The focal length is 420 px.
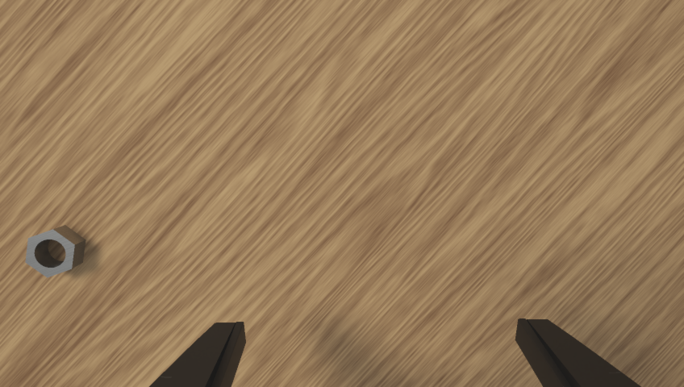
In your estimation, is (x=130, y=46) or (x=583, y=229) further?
(x=583, y=229)

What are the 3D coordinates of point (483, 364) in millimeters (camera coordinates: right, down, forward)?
(64, 77, 187)

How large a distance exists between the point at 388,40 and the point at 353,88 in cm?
2.3

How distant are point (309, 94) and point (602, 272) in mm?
153

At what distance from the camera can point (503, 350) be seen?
18.8cm

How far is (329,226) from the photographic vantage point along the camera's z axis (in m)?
0.172

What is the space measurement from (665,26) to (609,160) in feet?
0.200

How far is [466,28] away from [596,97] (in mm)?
65

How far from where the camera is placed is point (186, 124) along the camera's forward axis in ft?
0.527

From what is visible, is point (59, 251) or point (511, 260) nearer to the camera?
point (59, 251)

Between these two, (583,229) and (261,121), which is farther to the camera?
(583,229)

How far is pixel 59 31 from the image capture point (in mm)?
152

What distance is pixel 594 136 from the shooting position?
18.0 cm

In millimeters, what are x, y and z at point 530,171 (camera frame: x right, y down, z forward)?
(81, -10, 179)

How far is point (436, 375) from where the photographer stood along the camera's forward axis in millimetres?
185

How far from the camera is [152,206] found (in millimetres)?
163

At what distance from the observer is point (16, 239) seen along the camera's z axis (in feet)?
0.521
